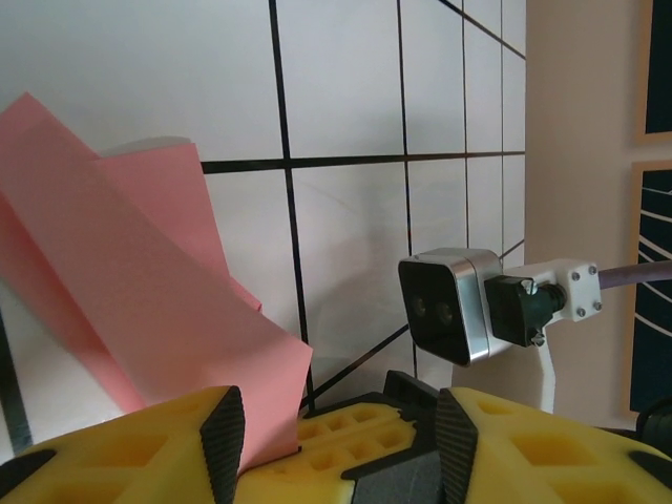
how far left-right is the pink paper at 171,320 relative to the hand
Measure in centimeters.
Maybe 4.7 cm left.
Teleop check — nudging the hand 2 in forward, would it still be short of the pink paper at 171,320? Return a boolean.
False
